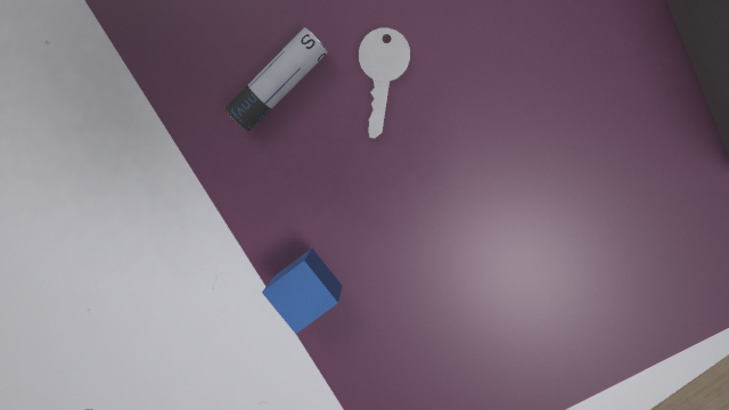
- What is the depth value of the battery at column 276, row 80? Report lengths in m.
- Roughly 0.193m.
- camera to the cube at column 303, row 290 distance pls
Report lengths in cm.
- It's 19.5cm away.
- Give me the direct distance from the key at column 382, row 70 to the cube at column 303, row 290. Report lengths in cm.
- I get 10.4cm.
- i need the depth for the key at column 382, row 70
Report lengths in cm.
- 20.1cm.
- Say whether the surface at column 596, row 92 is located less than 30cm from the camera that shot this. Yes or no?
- Yes
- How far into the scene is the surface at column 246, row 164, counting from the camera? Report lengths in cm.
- 21.2cm from the camera.
